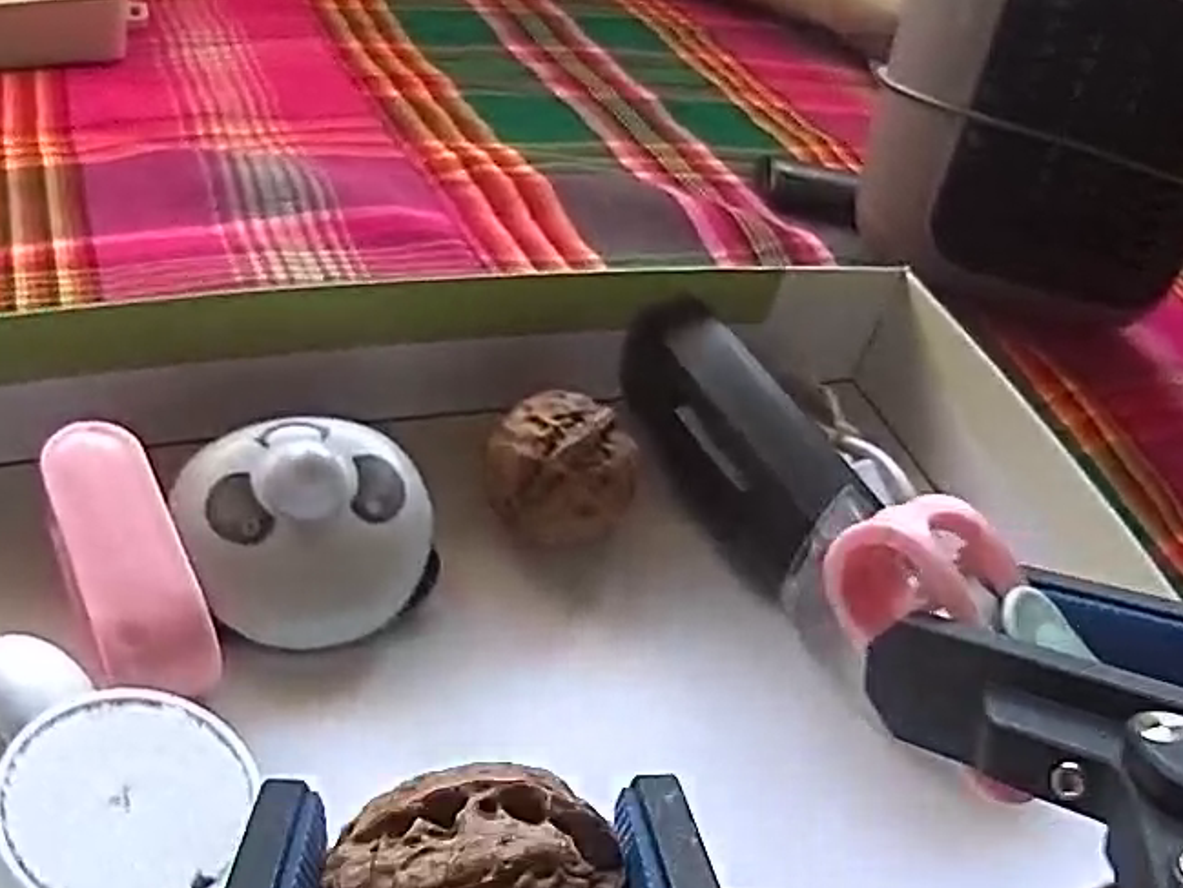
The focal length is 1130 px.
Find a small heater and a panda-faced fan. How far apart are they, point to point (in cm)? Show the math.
Small heater: at (1069, 90), depth ≈ 25.7 cm
Panda-faced fan: at (303, 527), depth ≈ 18.3 cm
Gap in the image plane ≈ 22.4 cm
Depth gap = 25.7 - 18.3 = 7.4 cm
Total distance = sqrt(gap in the image plane^2 + depth gap^2) = sqrt(22.4^2 + 7.4^2) = 23.6 cm
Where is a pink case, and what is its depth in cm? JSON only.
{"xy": [124, 555], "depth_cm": 16.6}
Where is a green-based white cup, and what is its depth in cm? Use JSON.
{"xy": [121, 828], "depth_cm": 12.6}
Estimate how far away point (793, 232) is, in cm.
31.8
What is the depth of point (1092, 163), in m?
0.270
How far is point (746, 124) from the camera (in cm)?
38.1
